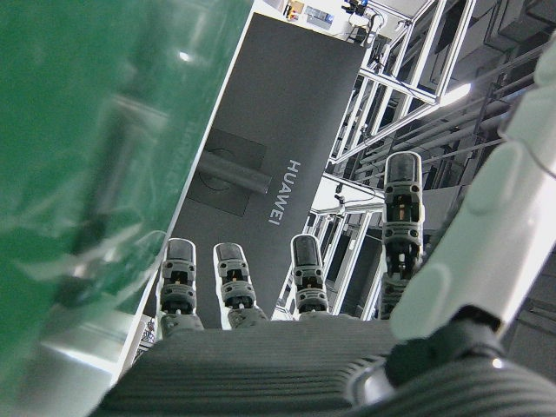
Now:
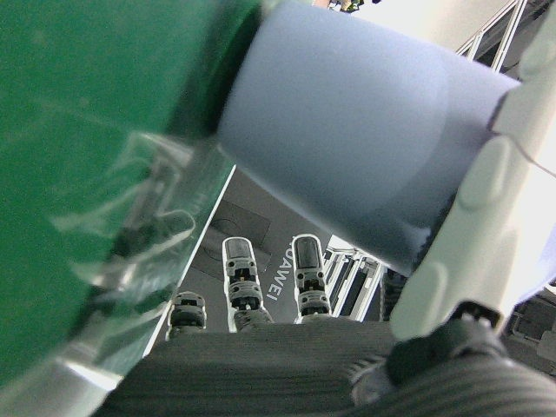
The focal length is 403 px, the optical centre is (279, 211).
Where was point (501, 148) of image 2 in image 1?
moved
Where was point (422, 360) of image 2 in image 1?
on the gripper
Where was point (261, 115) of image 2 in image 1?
out of view
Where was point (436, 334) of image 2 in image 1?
on the gripper
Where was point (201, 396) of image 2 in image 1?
on the gripper
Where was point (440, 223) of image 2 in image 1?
on the gripper
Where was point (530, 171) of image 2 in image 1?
moved
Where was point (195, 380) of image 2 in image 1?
on the gripper
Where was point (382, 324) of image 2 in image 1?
on the gripper
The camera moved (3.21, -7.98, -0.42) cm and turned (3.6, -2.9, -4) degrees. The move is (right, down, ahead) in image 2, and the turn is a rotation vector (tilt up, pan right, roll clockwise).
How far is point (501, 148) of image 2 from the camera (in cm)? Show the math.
In image 1: it moved, so can't triangulate
Depth ≈ 7.5 cm
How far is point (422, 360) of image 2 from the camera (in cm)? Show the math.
In image 1: it moves with the camera, so can't triangulate
Depth ≈ 6.8 cm
